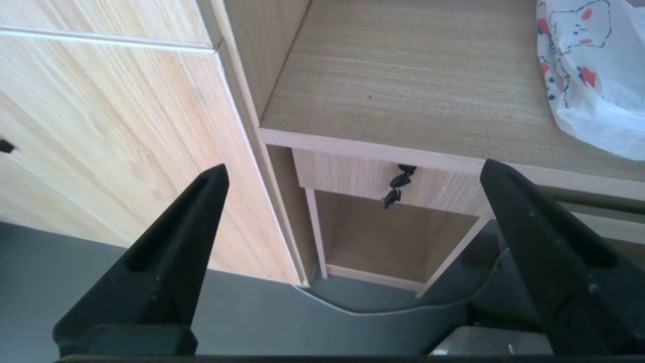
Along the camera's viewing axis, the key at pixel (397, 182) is 38 cm out.
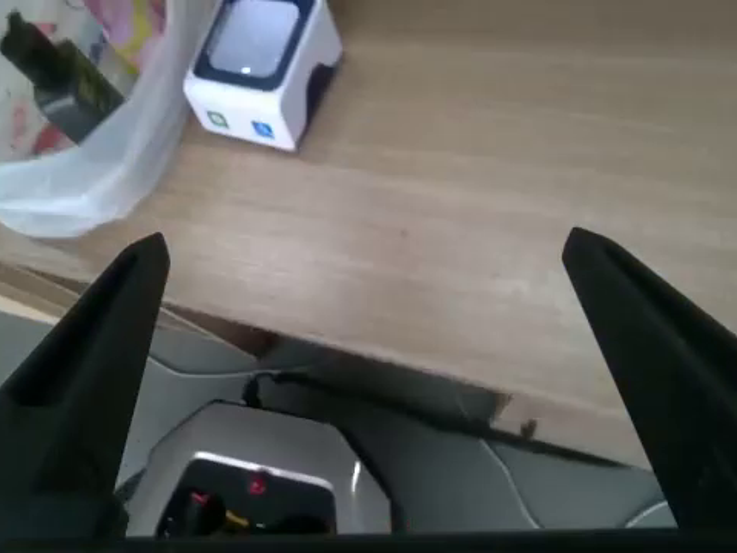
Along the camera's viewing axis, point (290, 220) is 42 cm out.
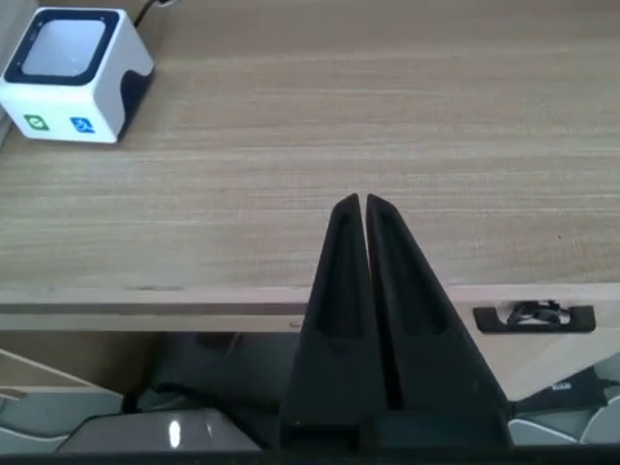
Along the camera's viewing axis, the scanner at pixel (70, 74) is 39 cm out.
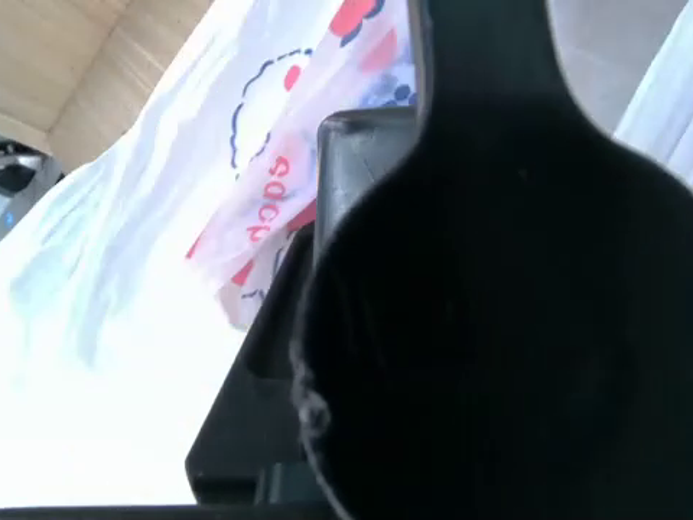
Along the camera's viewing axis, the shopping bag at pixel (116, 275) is 20 cm out.
